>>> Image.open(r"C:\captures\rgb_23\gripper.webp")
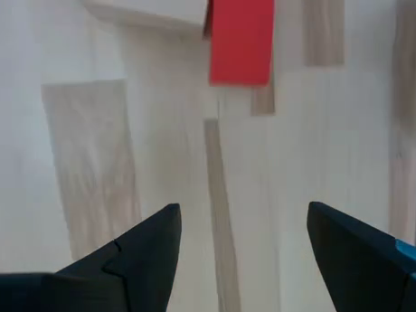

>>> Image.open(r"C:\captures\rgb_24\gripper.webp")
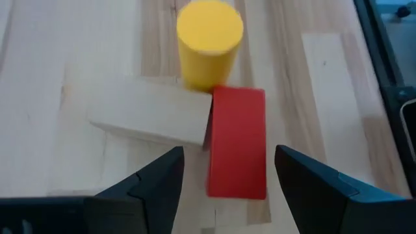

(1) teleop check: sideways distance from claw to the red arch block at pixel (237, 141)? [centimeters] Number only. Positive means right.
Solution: 0.4
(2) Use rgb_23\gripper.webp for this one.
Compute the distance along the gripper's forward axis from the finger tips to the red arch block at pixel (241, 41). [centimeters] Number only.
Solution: 5.6
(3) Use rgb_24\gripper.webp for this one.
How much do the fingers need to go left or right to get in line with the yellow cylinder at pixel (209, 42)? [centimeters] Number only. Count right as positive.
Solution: -1.0
